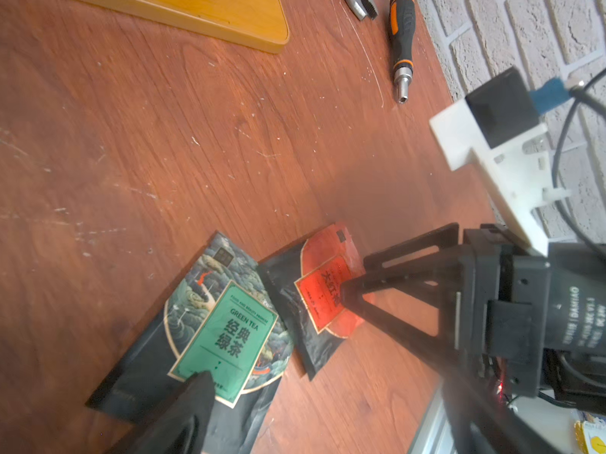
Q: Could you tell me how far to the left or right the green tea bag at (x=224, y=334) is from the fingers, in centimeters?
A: 5.8 cm to the left to line up with the green tea bag at (x=224, y=334).
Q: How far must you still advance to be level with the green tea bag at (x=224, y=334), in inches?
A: Estimated 1.6 in.
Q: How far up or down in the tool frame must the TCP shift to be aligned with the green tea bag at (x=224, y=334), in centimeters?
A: In gripper coordinates, the vertical correction needed to align with the green tea bag at (x=224, y=334) is 2.2 cm down.
